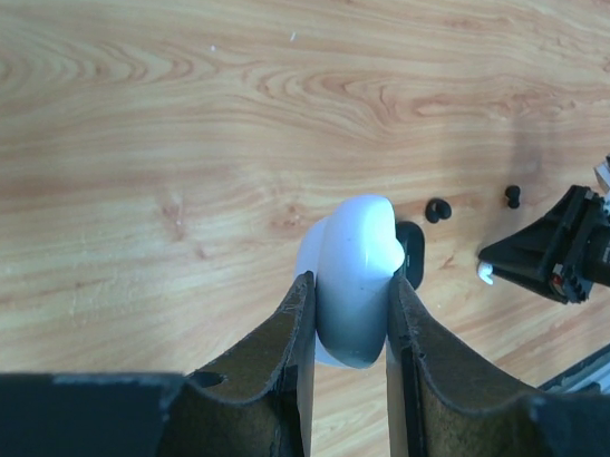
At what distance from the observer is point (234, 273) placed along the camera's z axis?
360mm

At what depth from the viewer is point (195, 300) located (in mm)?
347

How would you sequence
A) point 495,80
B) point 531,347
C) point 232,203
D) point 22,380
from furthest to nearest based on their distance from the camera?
point 531,347 → point 495,80 → point 232,203 → point 22,380

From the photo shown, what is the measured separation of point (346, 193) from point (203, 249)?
0.13 m

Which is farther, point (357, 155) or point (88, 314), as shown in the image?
point (357, 155)

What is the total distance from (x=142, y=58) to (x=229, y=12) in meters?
0.07

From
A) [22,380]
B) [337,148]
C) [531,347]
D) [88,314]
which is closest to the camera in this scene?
[22,380]

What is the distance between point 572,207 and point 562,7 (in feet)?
0.92

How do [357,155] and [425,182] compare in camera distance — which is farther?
[425,182]

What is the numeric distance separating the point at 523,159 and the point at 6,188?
49.2cm

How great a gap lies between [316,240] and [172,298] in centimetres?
21.2

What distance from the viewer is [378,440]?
460mm

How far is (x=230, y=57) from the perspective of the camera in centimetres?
34.0

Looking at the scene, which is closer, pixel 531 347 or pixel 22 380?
pixel 22 380

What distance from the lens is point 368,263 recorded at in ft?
0.43

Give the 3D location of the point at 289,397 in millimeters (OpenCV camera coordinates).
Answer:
(-2, 27, 77)

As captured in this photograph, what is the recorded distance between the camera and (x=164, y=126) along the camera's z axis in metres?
0.32

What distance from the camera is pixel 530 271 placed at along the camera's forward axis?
0.45 metres

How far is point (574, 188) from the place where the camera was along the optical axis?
1.456 ft

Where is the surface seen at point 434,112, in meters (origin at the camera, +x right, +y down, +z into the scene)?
(0.124, -0.112, 0.451)

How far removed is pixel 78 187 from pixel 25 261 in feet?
0.17

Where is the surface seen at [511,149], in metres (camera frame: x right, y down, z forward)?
(0.233, -0.089, 0.522)

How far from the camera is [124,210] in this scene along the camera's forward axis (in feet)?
1.03
